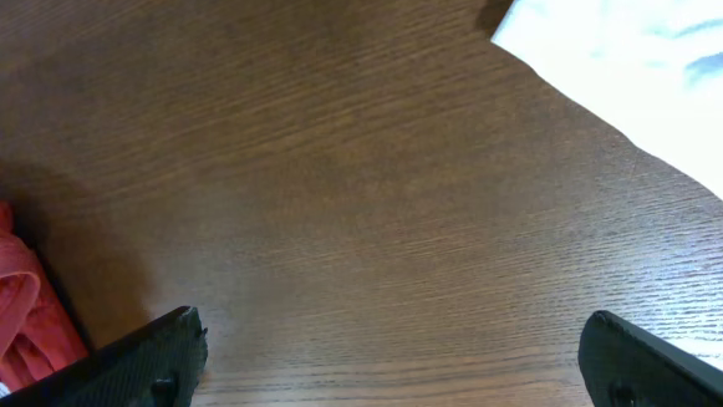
Input: For alignment with the white garment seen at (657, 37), what lateral step should the arm take (meters)?
Output: Just about 0.113 meters to the right.
Input: distance from camera to the white garment (meters)?
Output: About 0.172 meters.
Input: From the end effector's own viewpoint, up or down to point at the white garment?
Output: It's up.
